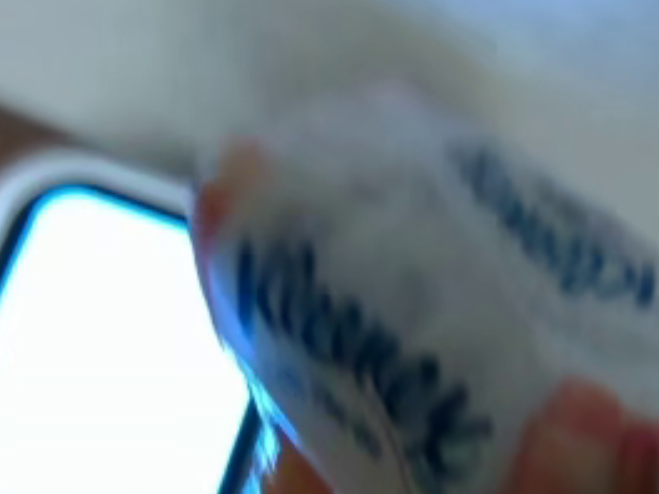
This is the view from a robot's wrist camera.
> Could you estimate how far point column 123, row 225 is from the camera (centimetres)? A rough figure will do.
around 22 centimeters
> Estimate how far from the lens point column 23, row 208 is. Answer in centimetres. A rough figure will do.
around 21 centimeters
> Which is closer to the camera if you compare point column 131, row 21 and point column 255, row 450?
point column 255, row 450
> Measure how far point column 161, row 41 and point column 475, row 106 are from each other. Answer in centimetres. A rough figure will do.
around 10 centimeters
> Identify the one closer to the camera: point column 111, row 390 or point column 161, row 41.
point column 111, row 390
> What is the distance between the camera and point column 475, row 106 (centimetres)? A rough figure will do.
around 25 centimeters
